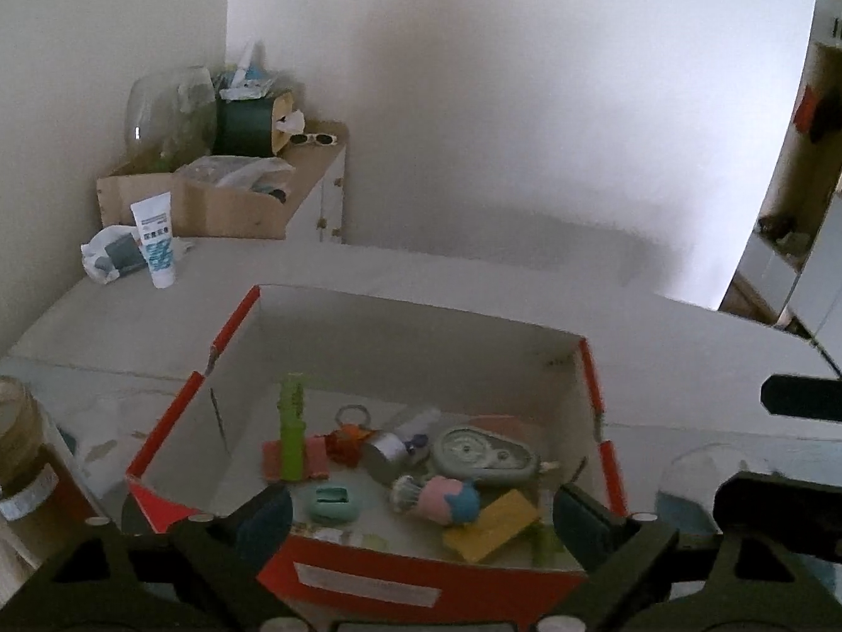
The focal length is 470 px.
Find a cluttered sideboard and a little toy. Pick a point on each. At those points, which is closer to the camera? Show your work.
Cluttered sideboard: pixel (818, 260), depth: about 189.7 cm
Little toy: pixel (444, 499), depth: about 30.9 cm
Comparison: 30.9 < 189.7
Answer: little toy
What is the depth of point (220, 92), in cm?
74.7
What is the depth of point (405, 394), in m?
0.429
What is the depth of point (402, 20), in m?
0.912
